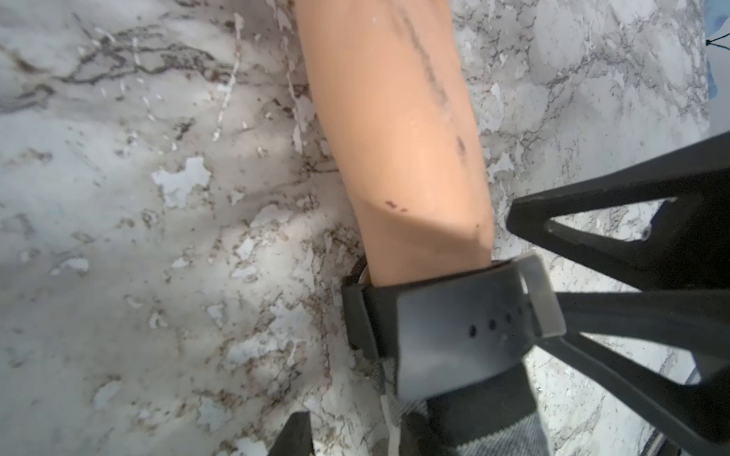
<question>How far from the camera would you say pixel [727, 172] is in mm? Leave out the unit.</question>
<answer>98</answer>
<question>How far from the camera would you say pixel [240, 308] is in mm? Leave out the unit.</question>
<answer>101</answer>
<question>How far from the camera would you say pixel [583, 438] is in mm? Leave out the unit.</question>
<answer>229</answer>
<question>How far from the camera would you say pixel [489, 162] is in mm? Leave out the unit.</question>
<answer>177</answer>
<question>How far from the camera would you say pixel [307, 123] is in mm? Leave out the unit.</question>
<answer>117</answer>
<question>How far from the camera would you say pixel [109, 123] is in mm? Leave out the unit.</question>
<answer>84</answer>
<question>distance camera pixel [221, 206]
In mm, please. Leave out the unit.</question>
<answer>99</answer>
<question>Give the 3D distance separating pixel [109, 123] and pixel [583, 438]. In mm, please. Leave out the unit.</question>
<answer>317</answer>
